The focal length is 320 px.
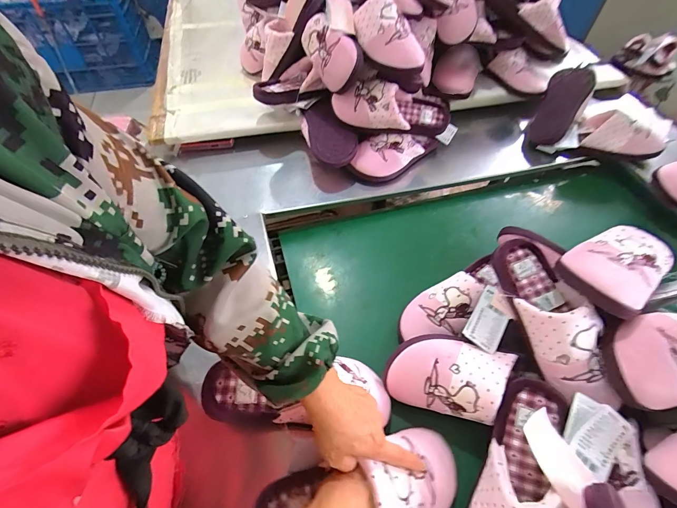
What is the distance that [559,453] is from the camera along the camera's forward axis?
1.107 ft

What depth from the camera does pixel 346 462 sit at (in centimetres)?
33.4

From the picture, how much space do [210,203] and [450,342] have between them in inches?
13.66

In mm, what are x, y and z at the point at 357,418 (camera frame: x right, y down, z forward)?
(20, 170, 335)

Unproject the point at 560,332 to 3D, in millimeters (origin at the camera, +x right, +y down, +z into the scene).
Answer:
(258, 92, 376)

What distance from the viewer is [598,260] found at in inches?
15.56

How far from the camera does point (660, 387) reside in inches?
13.46

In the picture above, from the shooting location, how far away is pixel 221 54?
956 millimetres

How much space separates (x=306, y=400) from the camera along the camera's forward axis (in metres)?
0.32

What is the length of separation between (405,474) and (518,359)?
0.704ft

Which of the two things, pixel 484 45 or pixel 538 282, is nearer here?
pixel 538 282

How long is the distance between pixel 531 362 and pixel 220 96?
0.90 meters

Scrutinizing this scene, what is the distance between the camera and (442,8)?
69.0 cm

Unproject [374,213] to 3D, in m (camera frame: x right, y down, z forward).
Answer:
(0.078, -0.087, 0.704)

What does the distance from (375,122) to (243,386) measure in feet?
1.83

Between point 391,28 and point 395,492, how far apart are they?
0.72 m

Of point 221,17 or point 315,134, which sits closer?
point 315,134

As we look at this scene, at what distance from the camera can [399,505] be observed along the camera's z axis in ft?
1.09

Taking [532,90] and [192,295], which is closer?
[192,295]

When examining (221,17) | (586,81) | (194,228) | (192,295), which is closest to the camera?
(194,228)

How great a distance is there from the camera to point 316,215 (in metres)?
0.69

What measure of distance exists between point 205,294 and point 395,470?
27.5 centimetres

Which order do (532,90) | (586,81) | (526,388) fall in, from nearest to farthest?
(526,388), (586,81), (532,90)
